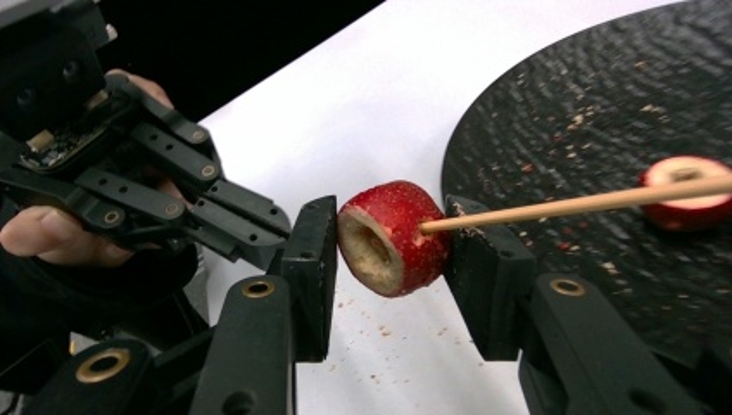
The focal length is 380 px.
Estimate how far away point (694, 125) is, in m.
0.170
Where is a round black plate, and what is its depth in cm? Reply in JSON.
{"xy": [613, 102], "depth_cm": 19.7}
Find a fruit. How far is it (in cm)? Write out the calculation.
Location: (394, 256)
Opposite edges: (348, 262), (442, 215)
Size in pixels = √((442 - 348)² + (262 - 215)²) = 105 px
Real size ≈ 2.6 cm
Depth = focal length × real size / size in pixels = 380 × 2.6 / 105 = 9.4 cm
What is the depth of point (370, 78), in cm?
36.4
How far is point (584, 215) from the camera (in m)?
0.164
